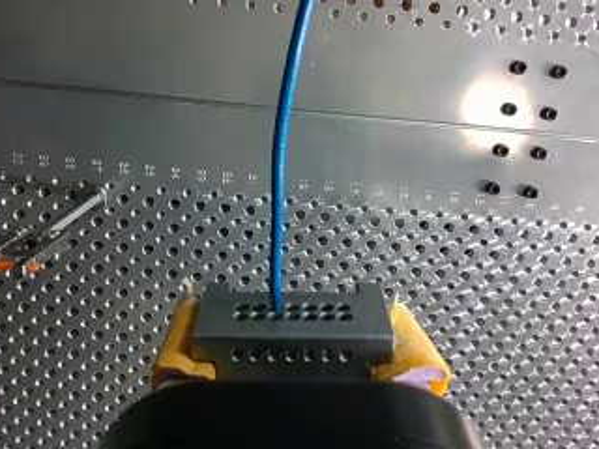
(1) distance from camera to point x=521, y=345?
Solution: Point x=521, y=345 sits about 0.490 m away.
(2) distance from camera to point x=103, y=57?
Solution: Point x=103, y=57 sits about 0.411 m away.
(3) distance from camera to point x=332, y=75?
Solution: Point x=332, y=75 sits about 0.420 m away.
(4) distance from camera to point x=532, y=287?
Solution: Point x=532, y=287 sits about 0.472 m away.
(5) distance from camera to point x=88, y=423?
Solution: Point x=88, y=423 sits about 0.495 m away.
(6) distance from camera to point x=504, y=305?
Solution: Point x=504, y=305 sits about 0.477 m away.
